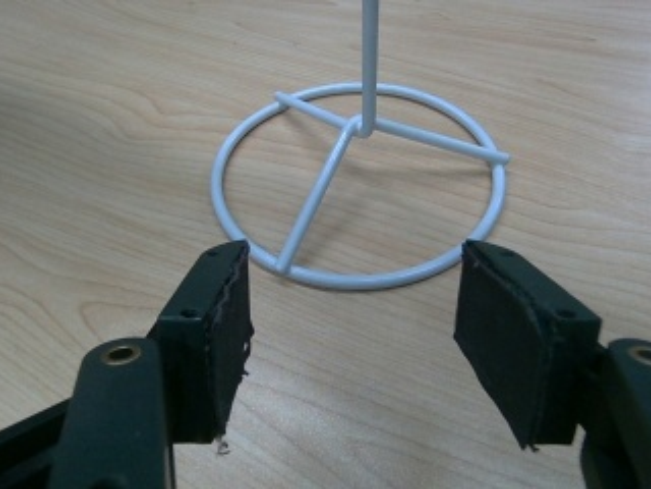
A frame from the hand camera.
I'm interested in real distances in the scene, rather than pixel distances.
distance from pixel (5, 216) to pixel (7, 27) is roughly twenty-two centimetres
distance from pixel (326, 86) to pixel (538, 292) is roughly twenty centimetres
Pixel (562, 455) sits thirteen centimetres from the camera.
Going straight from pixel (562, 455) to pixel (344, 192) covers thirteen centimetres.
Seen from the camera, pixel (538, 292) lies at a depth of eight centimetres.
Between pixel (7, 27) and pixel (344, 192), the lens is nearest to pixel (344, 192).
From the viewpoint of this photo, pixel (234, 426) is fourteen centimetres away.
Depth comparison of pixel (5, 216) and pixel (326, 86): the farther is pixel (326, 86).
